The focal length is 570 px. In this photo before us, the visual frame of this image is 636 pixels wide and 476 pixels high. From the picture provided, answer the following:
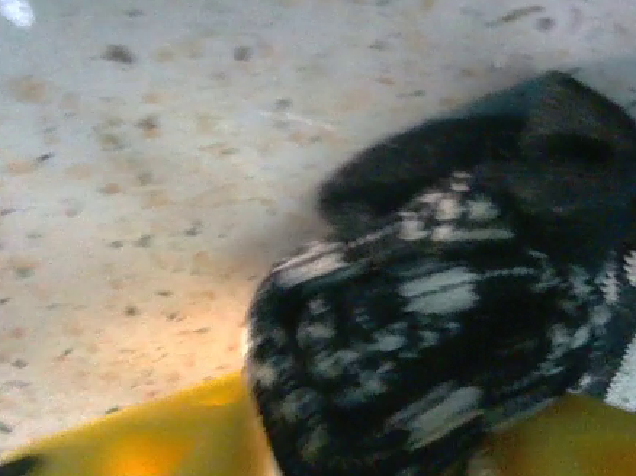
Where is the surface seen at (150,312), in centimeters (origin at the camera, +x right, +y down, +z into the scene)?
(-2.7, 1.2, 9.5)

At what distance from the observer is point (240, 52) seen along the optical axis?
67 mm

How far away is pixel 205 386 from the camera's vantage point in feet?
0.28

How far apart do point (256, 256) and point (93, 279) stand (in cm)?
2.4

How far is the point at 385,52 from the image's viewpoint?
6.9cm

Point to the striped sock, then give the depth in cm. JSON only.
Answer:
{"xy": [459, 325], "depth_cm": 7.2}

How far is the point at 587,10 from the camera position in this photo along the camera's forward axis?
0.225 ft

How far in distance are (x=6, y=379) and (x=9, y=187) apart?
0.04 m

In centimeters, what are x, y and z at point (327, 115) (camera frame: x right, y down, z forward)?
(0.1, -1.6, 7.4)

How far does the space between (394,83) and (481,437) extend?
49 millimetres

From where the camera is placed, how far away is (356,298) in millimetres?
73

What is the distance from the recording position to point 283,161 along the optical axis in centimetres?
7.9

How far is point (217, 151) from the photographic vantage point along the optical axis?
0.08 meters

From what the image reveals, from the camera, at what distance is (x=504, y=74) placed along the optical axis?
0.07 meters

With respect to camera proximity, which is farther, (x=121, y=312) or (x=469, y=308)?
(x=121, y=312)

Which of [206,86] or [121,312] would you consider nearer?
[206,86]

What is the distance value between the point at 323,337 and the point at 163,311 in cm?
3.4
